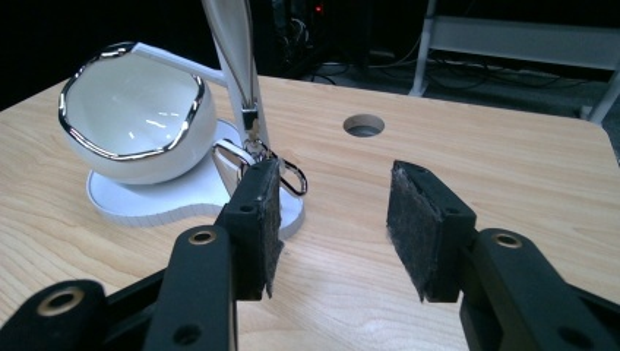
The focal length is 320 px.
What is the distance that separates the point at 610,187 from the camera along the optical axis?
285 millimetres

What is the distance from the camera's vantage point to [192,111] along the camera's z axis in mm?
274

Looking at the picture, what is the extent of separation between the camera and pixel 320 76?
186.5cm

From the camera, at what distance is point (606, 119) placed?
4.569 feet

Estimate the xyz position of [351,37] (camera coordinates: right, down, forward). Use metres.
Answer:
(0.213, -0.697, 1.601)

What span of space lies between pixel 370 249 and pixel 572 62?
153.2 centimetres

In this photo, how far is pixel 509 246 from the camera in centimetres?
6.7

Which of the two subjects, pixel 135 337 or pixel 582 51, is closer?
pixel 135 337

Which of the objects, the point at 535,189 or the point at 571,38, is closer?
the point at 535,189

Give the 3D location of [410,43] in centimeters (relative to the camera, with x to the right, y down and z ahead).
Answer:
(58.9, -77.2, 185.1)

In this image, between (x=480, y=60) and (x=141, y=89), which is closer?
(x=141, y=89)

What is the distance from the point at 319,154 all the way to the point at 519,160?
8.05 inches

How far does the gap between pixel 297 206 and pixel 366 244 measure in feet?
0.218

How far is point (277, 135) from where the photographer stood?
1.263 feet

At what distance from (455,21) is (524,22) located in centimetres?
25.9

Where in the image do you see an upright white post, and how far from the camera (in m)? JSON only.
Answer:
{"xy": [233, 44], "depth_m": 0.171}

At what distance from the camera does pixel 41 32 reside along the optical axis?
1.000 meters

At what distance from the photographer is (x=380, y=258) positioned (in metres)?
0.251
